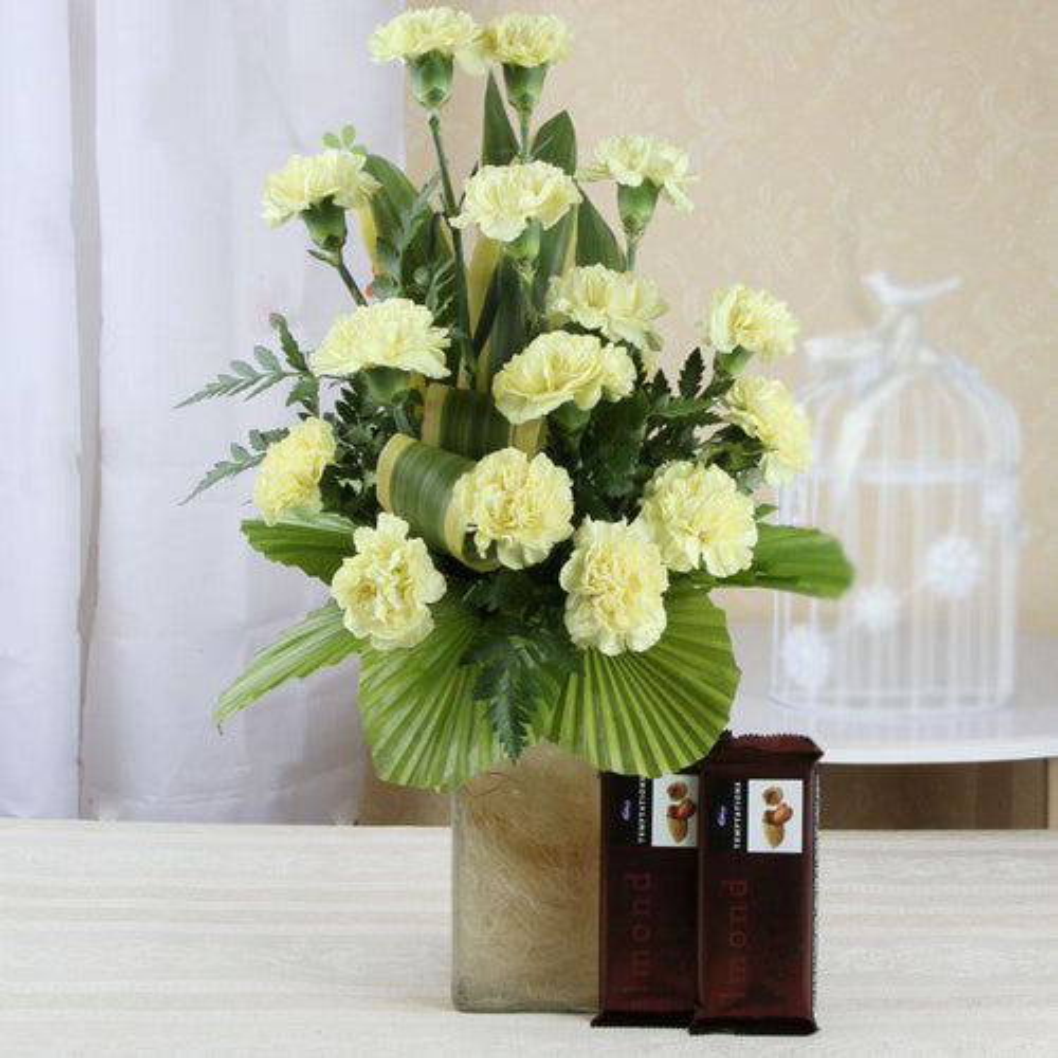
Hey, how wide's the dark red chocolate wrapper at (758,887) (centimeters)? 6.1 centimeters.
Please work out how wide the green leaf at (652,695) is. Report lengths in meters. 0.102 meters.
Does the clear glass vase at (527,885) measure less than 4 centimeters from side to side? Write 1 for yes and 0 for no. 0
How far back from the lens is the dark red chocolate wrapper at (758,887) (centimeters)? 125.5 centimeters.
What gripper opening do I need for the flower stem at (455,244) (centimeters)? 0.5 centimeters.
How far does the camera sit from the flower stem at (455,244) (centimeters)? 128.9 centimeters.
